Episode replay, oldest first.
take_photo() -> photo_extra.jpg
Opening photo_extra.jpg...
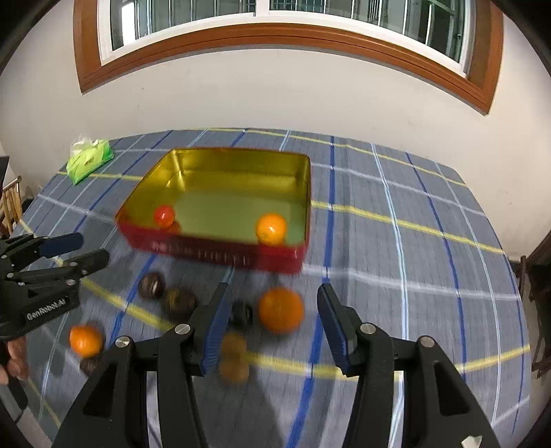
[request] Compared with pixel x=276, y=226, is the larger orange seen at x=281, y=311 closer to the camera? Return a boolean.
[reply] true
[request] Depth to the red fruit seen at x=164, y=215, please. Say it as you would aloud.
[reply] two hundred forty-eight millimetres
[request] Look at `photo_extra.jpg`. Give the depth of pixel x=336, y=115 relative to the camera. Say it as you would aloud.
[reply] five hundred twenty-three millimetres
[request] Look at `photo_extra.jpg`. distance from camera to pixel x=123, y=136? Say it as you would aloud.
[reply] six hundred twenty-eight millimetres
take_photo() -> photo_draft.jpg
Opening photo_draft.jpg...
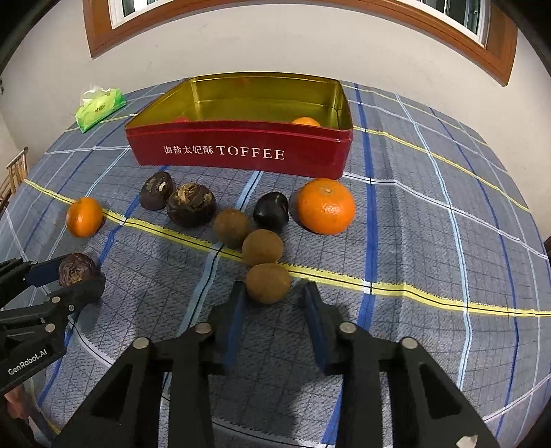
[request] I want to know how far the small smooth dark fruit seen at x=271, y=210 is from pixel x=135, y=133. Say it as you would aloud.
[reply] one hundred sixty-four millimetres
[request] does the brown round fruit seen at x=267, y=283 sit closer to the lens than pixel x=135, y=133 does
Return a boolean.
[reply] true
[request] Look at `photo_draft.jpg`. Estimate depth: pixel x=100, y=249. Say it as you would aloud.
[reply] one hundred forty-one millimetres
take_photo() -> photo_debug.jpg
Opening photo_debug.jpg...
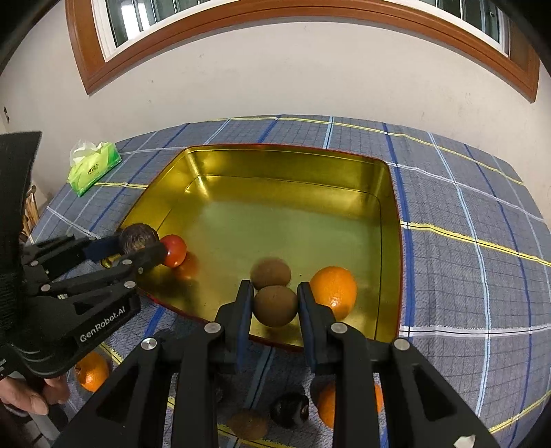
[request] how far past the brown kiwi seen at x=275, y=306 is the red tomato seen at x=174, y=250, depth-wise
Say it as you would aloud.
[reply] seventy-two millimetres
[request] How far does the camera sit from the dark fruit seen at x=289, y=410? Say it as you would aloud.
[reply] ninety-five millimetres
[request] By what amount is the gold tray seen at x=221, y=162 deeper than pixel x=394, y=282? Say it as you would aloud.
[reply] one hundred twenty-three millimetres
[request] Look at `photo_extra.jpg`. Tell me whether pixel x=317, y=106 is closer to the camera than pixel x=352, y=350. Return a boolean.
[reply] false
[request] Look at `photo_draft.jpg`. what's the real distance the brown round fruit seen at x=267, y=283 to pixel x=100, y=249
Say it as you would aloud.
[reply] one hundred fifty-six millimetres
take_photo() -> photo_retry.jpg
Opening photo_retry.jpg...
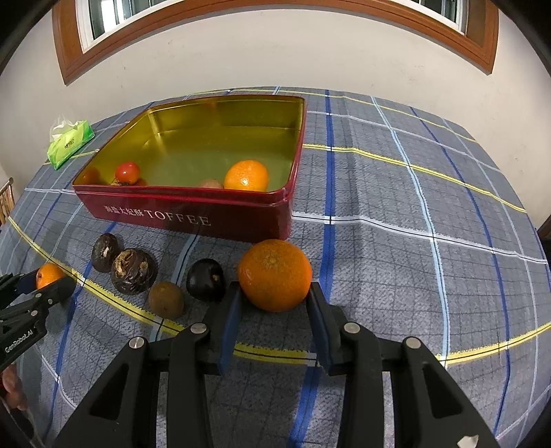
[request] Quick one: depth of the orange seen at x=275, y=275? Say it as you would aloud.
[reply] one hundred three millimetres
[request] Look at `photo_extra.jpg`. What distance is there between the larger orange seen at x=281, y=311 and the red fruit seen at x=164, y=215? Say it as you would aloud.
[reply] one hundred eighty-eight millimetres
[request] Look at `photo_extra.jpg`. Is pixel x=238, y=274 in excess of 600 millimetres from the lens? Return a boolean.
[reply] false
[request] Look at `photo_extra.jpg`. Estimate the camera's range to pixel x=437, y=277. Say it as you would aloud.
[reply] two hundred twenty-three millimetres
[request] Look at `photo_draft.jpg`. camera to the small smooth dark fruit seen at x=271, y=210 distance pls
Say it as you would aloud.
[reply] one hundred forty millimetres
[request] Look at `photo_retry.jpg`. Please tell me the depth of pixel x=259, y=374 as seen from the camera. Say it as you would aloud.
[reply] one hundred three millimetres
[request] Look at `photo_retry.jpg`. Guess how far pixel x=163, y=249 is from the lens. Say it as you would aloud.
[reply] one hundred fifty-four millimetres
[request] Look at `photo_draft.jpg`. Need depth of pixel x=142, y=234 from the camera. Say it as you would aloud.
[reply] one hundred forty-nine millimetres
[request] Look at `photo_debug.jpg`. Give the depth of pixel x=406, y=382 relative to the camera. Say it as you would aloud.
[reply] forty-five millimetres
